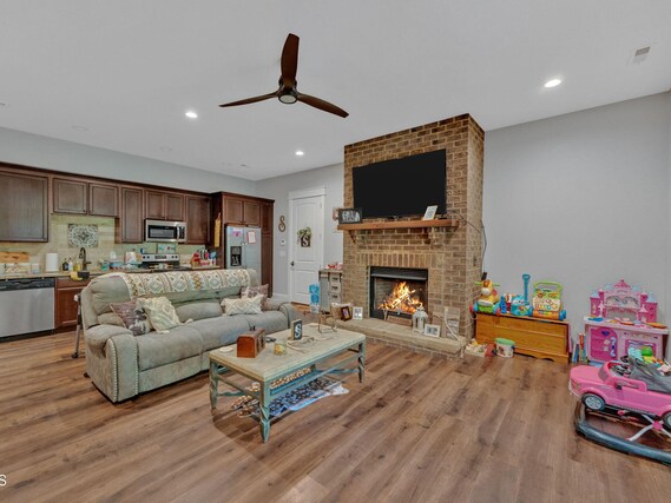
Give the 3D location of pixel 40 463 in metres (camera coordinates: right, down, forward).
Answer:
(-1.69, 1.21, 1.70)

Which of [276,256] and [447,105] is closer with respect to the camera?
[447,105]

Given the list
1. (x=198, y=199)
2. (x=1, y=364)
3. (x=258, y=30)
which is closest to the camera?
(x=258, y=30)

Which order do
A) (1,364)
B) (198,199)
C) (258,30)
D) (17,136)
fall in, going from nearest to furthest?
1. (258,30)
2. (1,364)
3. (17,136)
4. (198,199)

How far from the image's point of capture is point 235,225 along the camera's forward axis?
616 centimetres

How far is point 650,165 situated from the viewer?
3.36m

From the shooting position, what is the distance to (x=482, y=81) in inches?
117

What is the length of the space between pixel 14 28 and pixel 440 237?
4308 mm

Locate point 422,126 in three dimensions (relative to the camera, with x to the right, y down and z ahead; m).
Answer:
(1.12, -1.63, 4.11)

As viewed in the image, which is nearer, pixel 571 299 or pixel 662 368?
pixel 662 368

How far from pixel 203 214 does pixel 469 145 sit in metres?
4.89

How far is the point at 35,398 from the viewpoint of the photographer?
2.39 metres

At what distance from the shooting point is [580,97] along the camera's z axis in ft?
10.9

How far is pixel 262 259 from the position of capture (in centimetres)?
676

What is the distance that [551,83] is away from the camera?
9.89 feet

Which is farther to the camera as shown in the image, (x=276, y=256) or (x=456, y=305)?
(x=276, y=256)

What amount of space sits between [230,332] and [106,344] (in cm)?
103

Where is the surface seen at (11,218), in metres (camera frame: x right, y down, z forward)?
(-4.32, -0.44, 3.94)

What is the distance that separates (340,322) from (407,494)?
115 inches

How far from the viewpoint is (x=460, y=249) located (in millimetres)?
3833

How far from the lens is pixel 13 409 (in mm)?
2227

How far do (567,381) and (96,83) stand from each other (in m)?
5.30

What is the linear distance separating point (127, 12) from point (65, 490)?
2.87 m
